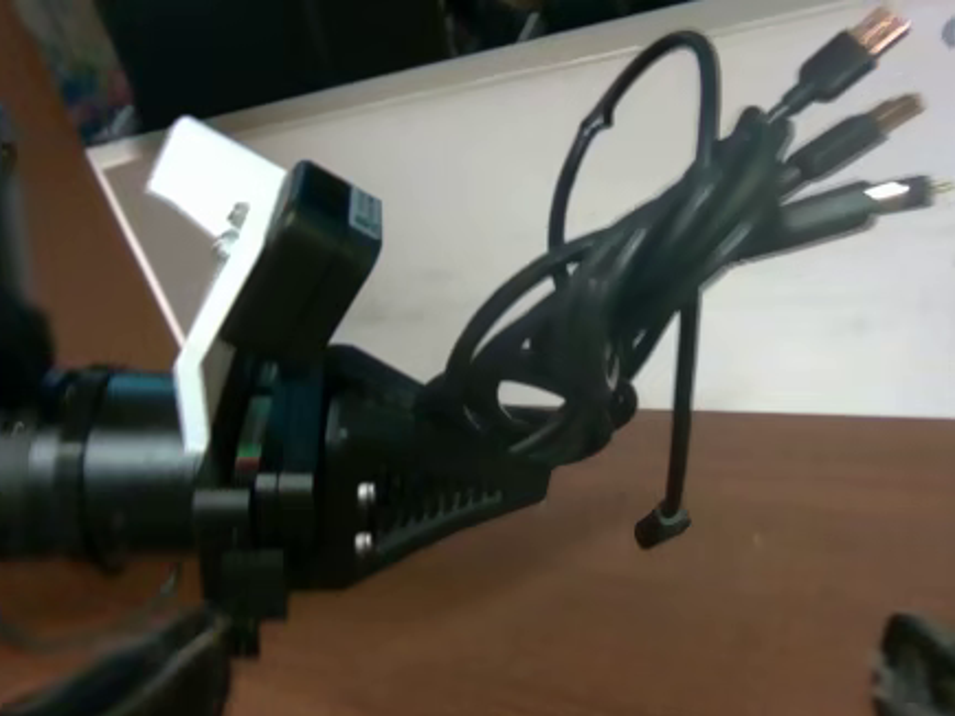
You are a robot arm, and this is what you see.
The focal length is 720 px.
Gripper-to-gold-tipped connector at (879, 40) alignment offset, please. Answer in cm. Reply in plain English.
9.7 centimeters right and 7.9 centimeters up to line up with the gold-tipped connector at (879, 40).

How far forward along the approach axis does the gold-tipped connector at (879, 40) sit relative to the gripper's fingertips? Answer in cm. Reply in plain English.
17.1 centimeters forward.

